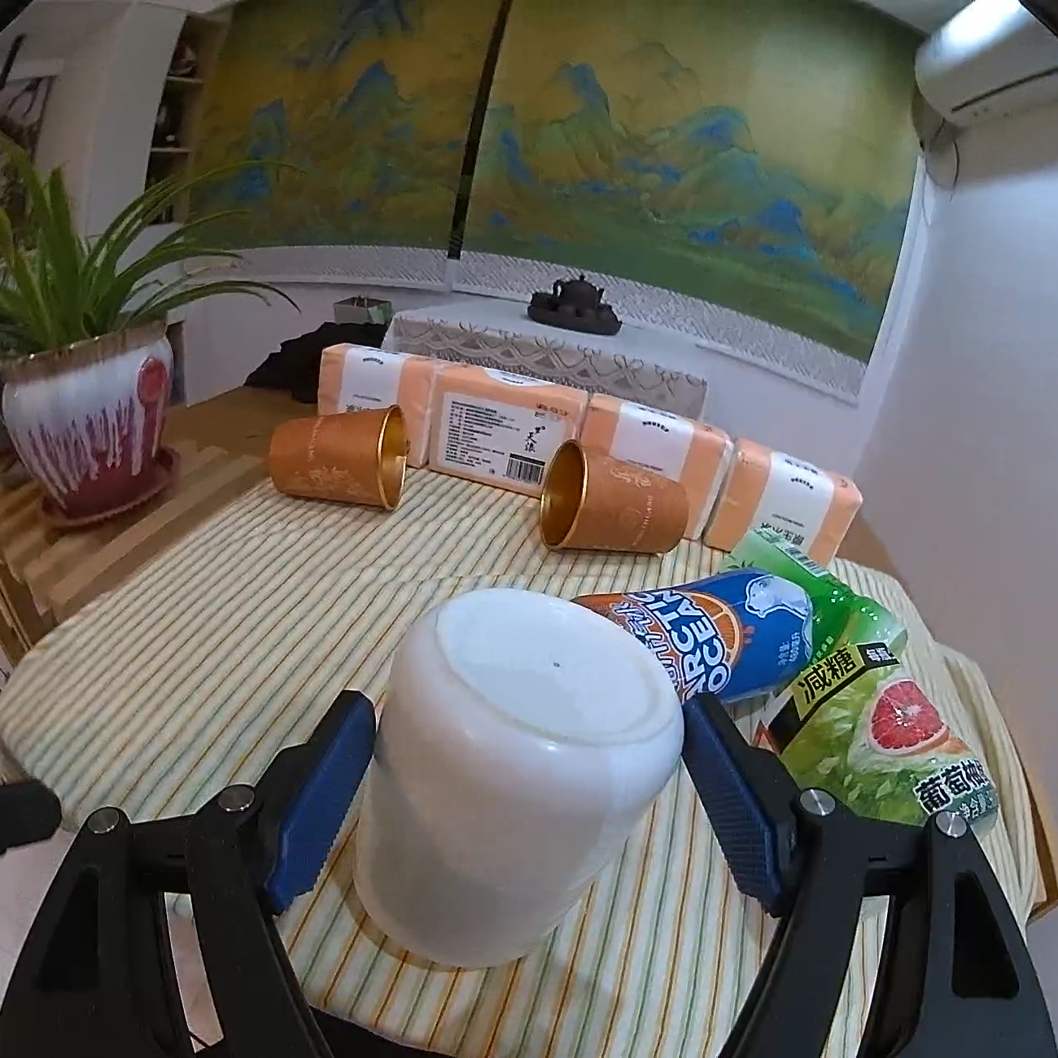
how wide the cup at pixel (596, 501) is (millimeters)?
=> About 59 mm.
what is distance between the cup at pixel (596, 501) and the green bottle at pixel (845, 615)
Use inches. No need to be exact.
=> About 6 in.
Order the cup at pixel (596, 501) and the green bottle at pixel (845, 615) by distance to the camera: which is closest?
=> The green bottle.
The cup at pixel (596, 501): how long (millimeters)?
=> About 104 mm.
